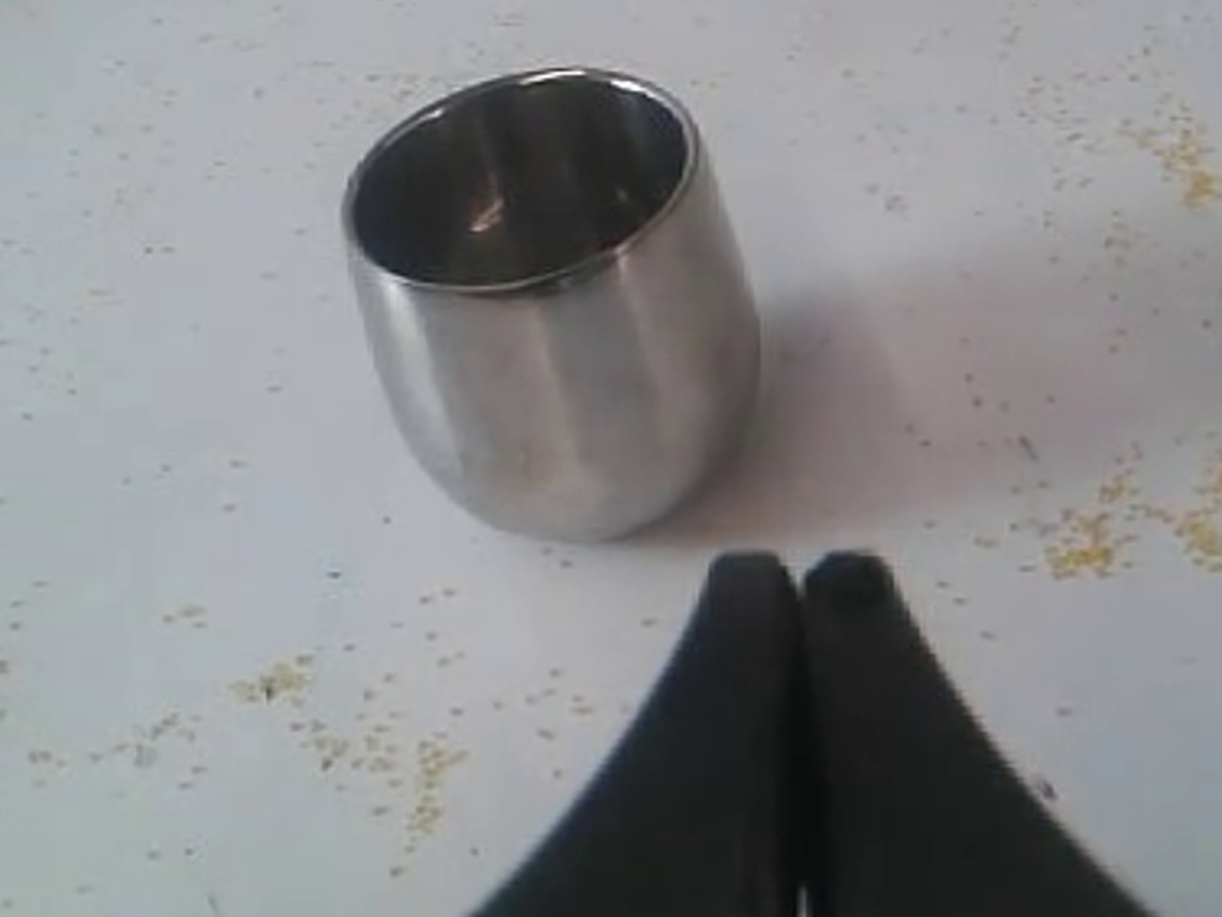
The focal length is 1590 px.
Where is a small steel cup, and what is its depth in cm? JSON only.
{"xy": [560, 317], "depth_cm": 27.1}
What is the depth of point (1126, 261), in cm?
36.2
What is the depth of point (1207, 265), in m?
0.358
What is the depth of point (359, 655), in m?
0.307
